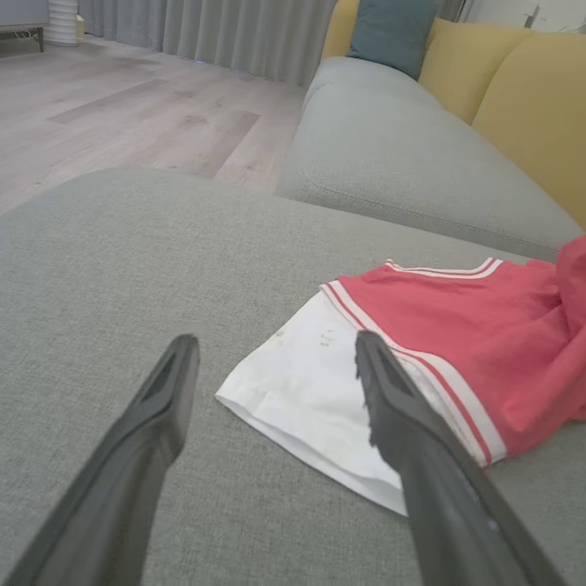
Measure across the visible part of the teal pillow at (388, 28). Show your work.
Real span ≈ 43.0 cm
Edges: (356, 20), (426, 39)
Span in the image = √((426 - 356)² + (39 - 20)²) = 73 px
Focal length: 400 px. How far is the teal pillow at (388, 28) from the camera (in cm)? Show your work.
Distance = focal length × real span / span in the image = 400 × 43.0 / 73 = 235.6 cm
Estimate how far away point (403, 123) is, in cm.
95.6
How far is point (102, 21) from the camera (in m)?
3.27
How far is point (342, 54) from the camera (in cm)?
242.8
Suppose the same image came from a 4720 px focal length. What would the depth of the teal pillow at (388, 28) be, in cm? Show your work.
Distance = focal length × real span / span in the image = 4720 × 43.0 / 73 = 2780.3 cm
